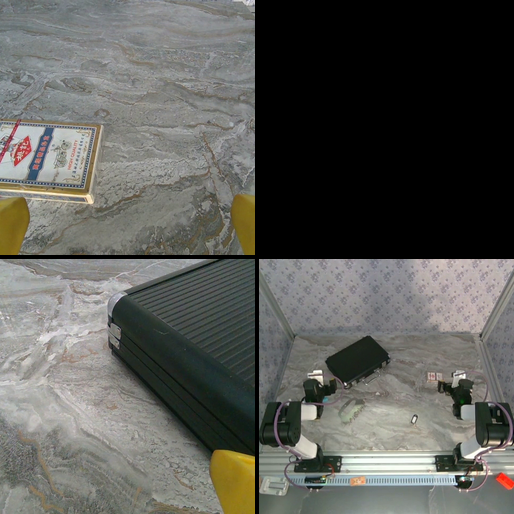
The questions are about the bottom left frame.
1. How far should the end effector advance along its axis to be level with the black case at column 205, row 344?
6.0 cm
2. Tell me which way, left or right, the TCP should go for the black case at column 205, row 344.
Right
